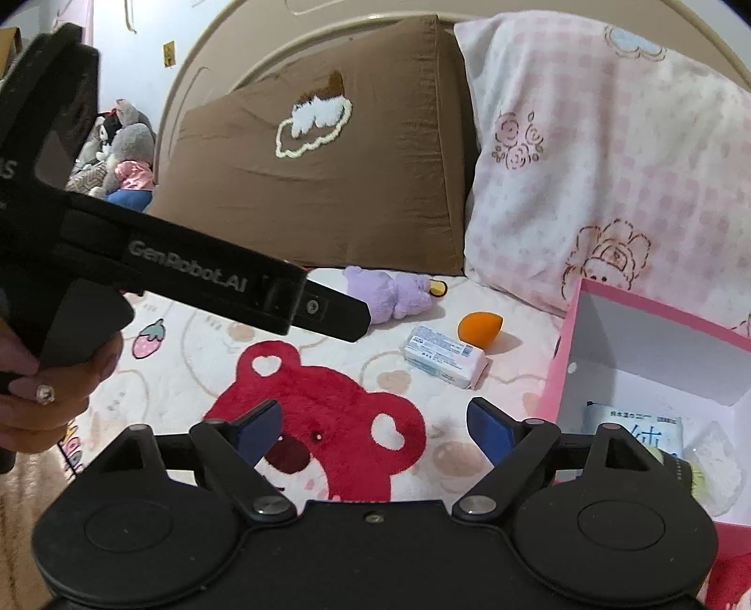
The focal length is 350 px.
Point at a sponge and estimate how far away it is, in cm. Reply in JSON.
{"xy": [479, 327], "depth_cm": 35.1}
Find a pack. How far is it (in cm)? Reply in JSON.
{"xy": [445, 357], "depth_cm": 34.9}
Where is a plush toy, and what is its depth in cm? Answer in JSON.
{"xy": [397, 291], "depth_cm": 40.5}
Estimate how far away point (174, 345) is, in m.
0.432
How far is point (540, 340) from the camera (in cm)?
36.6
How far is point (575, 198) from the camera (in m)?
0.316
